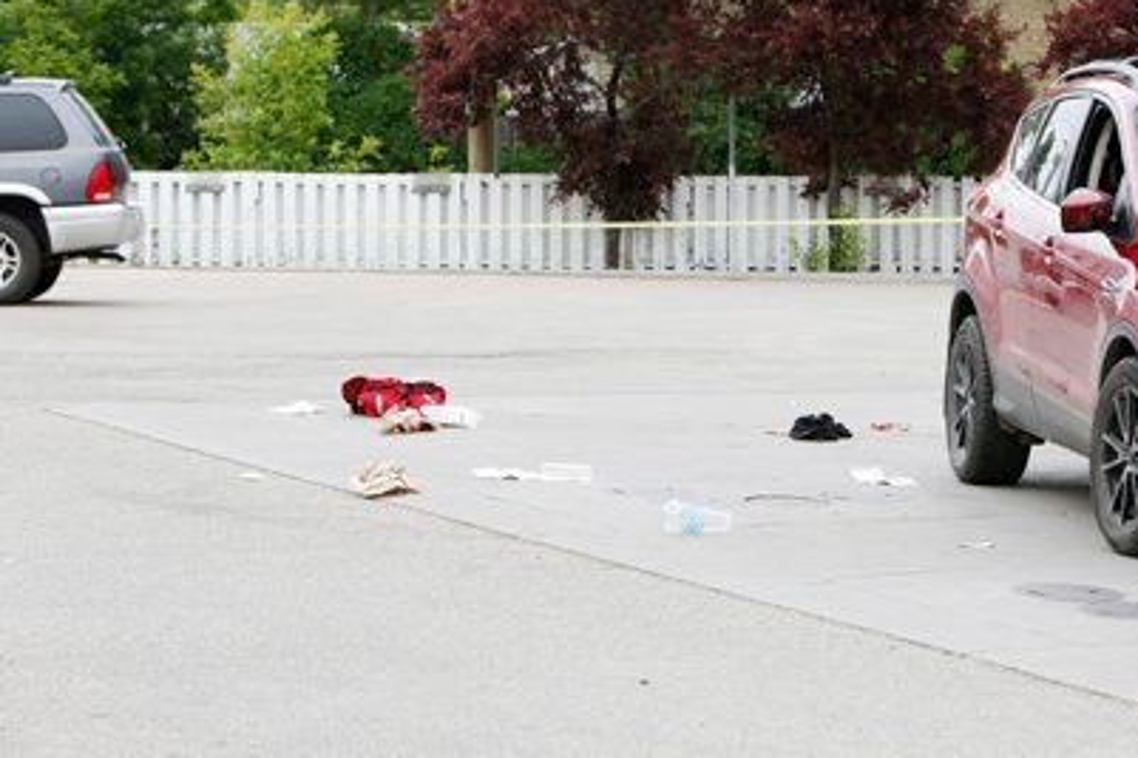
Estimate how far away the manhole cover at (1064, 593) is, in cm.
1019.5
